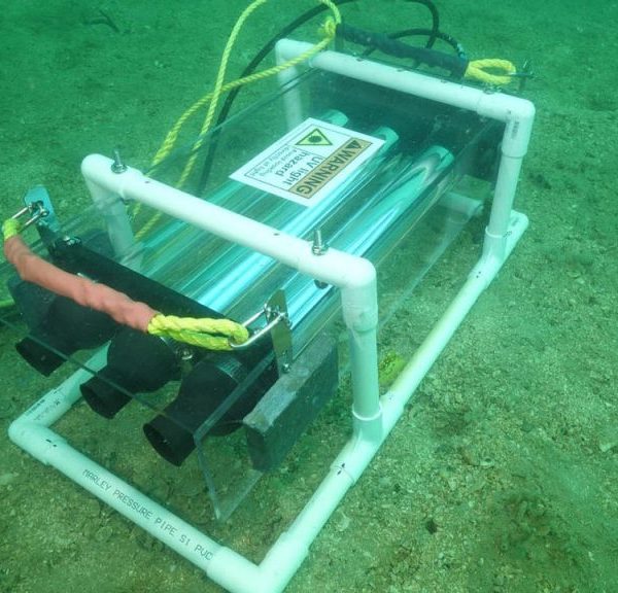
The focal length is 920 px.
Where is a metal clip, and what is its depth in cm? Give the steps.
Location: (263, 329)
Opposite edges: (233, 349), (286, 311)
Size in the image = sqrt((286 - 233)**2 + (349 - 311)**2) = 65 px
Actual size ~ 6.3 cm
Depth = focal length * actual size / size in the image = 920 * 6.3 / 65 = 89.2 cm
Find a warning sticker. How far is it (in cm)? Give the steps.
Location: (308, 162)
Opposite edges: (232, 178), (380, 139)
Size in the image = sqrt((380 - 232)**2 + (178 - 139)**2) = 153 px
Actual size ~ 18.6 cm
Depth = focal length * actual size / size in the image = 920 * 18.6 / 153 = 111.8 cm
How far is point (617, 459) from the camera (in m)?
1.124
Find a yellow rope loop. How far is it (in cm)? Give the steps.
Location: (199, 330)
Opposite edges: (148, 324), (248, 337)
Size in the image = sqrt((248 - 148)**2 + (337 - 324)**2) = 101 px
Actual size ~ 9.4 cm
Depth = focal length * actual size / size in the image = 920 * 9.4 / 101 = 85.6 cm
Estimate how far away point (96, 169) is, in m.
1.027
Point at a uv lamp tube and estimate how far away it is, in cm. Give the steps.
Location: (287, 221)
Opposite edges: (197, 300), (397, 139)
Size in the image = sqrt((397 - 197)**2 + (300 - 139)**2) = 257 px
Actual size ~ 29.6 cm
Depth = focal length * actual size / size in the image = 920 * 29.6 / 257 = 106.0 cm
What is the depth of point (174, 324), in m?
0.854
